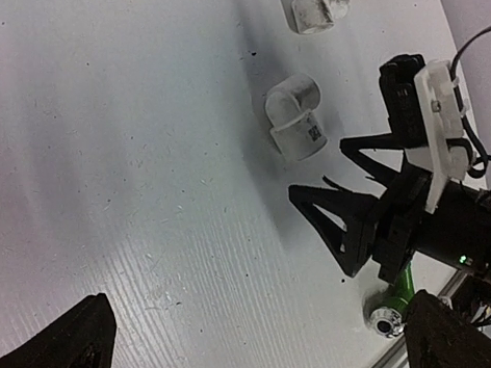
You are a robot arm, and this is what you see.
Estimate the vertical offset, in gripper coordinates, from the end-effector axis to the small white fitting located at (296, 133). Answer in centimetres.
Down by 2.2 cm.
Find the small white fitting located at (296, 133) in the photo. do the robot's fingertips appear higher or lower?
Lower.
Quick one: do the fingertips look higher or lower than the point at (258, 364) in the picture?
Higher.
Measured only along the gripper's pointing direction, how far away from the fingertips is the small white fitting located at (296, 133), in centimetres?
17.5 cm.
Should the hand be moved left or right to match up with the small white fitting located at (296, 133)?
Right.
